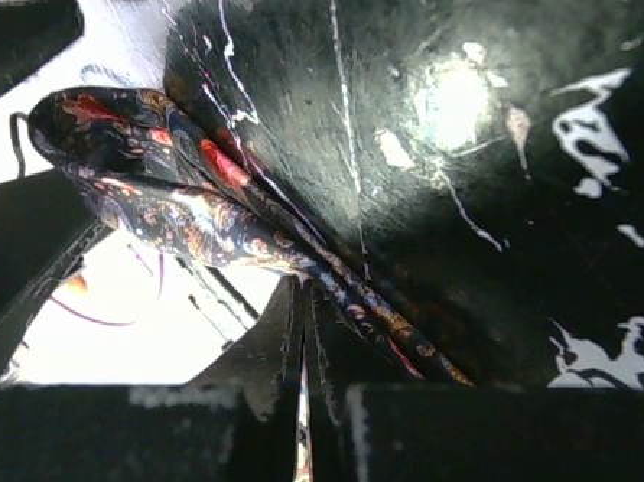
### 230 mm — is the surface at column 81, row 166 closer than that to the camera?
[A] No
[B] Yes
B

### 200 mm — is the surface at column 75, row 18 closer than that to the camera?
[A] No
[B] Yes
B

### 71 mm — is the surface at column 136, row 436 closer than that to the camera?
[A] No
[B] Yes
B

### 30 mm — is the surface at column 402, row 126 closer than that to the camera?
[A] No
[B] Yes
A

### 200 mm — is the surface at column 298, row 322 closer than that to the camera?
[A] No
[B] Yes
B

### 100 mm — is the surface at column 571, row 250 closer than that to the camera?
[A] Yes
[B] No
A

